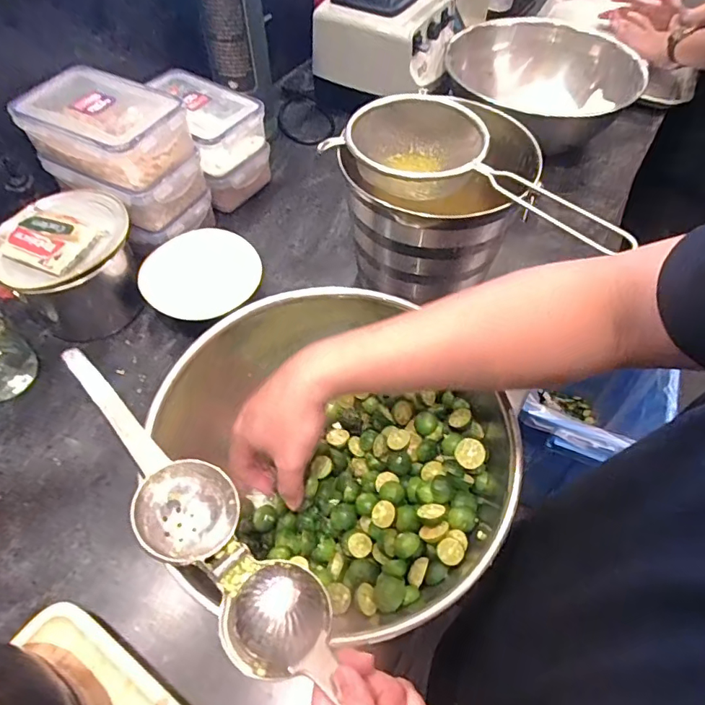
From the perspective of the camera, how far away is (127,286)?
2.048 feet

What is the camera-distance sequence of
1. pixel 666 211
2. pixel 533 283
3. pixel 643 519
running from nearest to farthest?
pixel 643 519, pixel 533 283, pixel 666 211

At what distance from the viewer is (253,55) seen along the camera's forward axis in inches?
29.14

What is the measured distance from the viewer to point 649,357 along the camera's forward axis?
357 mm

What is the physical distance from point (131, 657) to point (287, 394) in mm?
262

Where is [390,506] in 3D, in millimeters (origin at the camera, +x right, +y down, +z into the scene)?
(34, 138, 436)

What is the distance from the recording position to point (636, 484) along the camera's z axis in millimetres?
287

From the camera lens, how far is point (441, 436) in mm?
468

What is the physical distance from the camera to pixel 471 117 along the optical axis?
0.562 metres

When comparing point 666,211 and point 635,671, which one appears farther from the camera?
point 666,211

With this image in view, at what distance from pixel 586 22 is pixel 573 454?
3.173ft

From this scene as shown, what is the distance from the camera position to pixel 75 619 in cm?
42.6

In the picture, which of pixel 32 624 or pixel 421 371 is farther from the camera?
pixel 32 624

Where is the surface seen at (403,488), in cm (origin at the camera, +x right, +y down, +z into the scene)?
(4.7, 12.6, 45.4)

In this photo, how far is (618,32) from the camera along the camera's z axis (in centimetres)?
104.9

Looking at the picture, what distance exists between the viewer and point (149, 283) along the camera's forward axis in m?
0.598

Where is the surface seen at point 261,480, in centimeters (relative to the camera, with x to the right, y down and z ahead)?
(-8.9, 12.6, 47.6)

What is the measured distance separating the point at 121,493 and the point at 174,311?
0.212 metres

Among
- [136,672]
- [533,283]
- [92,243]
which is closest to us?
[533,283]

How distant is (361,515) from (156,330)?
0.365 meters

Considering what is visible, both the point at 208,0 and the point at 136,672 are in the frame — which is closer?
the point at 136,672

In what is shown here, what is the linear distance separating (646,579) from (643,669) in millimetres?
42

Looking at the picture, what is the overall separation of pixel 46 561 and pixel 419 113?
62.6 centimetres
